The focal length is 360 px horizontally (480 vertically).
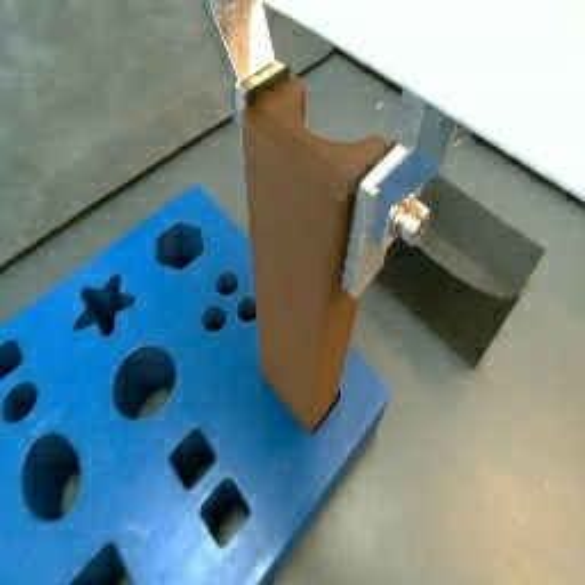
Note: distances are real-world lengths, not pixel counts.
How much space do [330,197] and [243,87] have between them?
47 mm

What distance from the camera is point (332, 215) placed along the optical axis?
11.5 cm

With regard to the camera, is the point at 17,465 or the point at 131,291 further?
the point at 131,291

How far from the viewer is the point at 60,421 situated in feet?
0.75

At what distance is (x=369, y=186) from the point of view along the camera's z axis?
10.9cm

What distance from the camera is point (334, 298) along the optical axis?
5.70 inches

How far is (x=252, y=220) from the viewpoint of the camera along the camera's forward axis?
0.507 feet

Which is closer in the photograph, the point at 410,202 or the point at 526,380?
the point at 410,202

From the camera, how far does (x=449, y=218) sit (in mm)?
357

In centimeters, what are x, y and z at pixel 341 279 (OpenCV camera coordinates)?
(2.2, -0.4, 14.0)

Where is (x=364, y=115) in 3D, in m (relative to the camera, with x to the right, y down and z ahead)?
(0.106, -0.181, 0.477)

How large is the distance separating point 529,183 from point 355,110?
8.70 inches

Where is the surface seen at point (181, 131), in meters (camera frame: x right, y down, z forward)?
(-0.126, -0.149, 0.434)

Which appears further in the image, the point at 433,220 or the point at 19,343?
the point at 433,220

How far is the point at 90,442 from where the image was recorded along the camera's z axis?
0.22 meters

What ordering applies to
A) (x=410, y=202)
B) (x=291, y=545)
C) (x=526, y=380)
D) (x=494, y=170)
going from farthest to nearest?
1. (x=494, y=170)
2. (x=526, y=380)
3. (x=291, y=545)
4. (x=410, y=202)

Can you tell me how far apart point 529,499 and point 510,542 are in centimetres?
3.0

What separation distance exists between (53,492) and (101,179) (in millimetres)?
251

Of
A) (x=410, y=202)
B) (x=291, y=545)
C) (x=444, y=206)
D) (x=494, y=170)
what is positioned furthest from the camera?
(x=494, y=170)

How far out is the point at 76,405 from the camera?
233 millimetres

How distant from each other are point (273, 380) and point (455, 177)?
0.32 metres

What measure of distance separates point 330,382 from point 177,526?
0.10 m

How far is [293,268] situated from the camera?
14.7 centimetres
